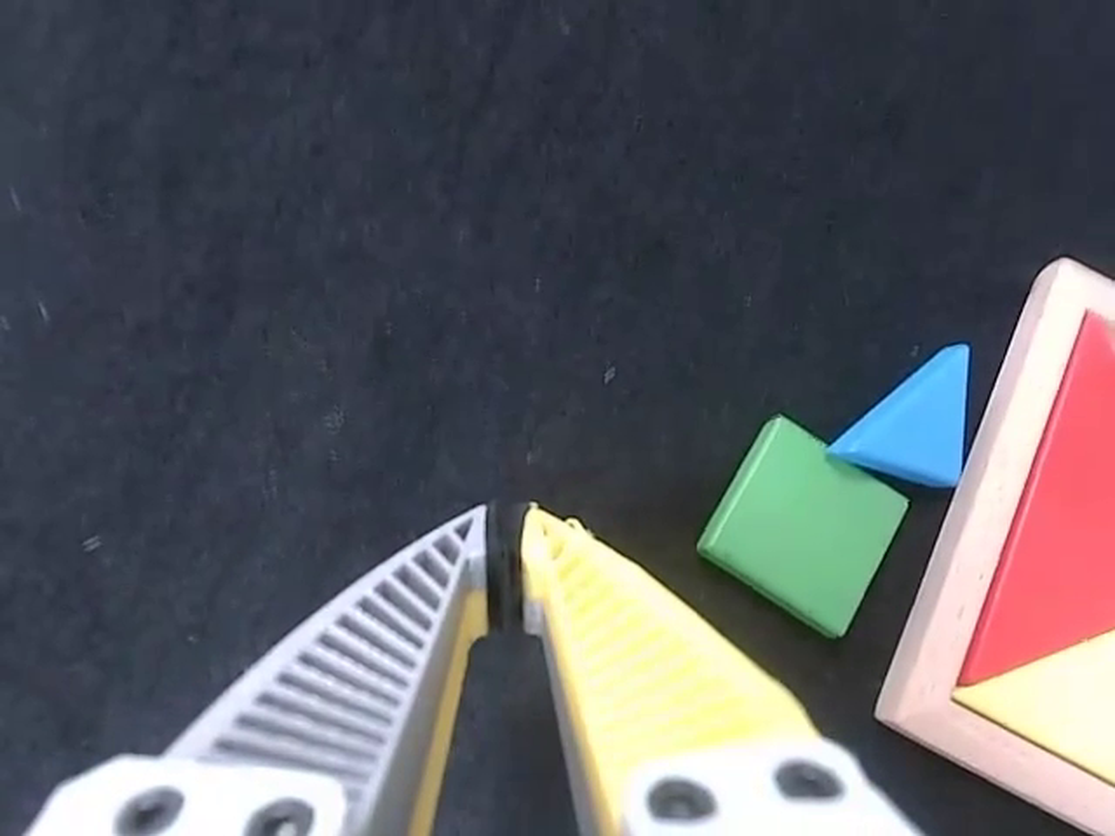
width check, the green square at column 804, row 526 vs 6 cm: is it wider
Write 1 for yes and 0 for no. 0
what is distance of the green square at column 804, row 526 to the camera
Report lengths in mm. 169 mm.
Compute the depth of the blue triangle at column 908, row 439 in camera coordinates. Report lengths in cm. 18.0 cm.
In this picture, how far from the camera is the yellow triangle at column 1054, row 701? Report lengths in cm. 17.2 cm.
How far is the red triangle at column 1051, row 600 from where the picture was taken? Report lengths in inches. 6.8 in.
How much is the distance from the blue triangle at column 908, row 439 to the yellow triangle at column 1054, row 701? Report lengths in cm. 6.4 cm.
